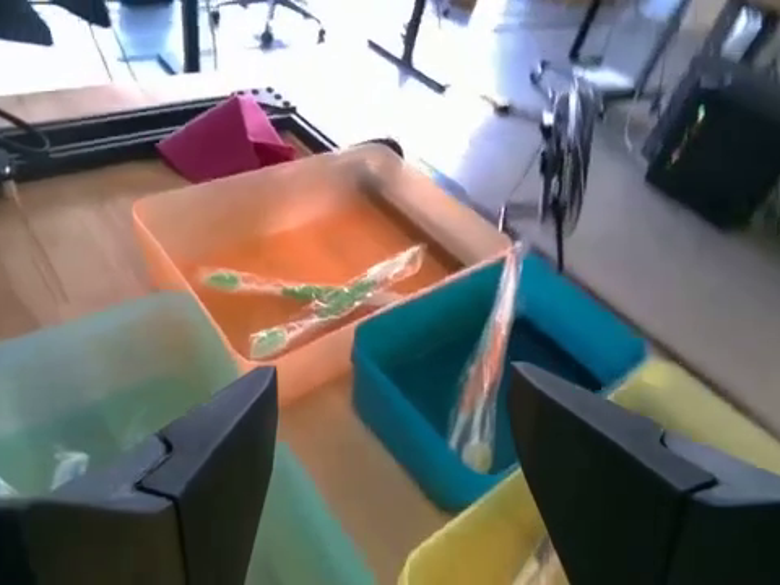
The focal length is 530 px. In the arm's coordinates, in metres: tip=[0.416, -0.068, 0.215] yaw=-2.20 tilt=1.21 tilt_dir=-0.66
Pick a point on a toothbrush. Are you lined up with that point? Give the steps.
Toothbrush: pixel (486, 366)
Spot straight below the gripper: below the picture
Offset right in the picture ~ 0.102 m
Offset up in the picture ~ 0.174 m
Picture right, in the arm's axes = (cos(yaw), sin(yaw)) = (cos(-2.20), sin(-2.20)) = (-0.589, -0.808)
Picture up, in the arm's axes = (-sin(yaw), cos(yaw)) = (0.808, -0.589)
Move = offset right * picture right + offset up * picture up = 0.102 * (-0.589, -0.808) + 0.174 * (0.808, -0.589) = (0.081, -0.185) m
Goal = tip + move = (0.416, -0.068) + (0.081, -0.185) = (0.497, -0.253) m
Length of the move = sqrt(0.081**2 + (-0.185)**2) = 0.202 m
Lined up (within 0.02 m)? 0.202 >= 0.02, so no
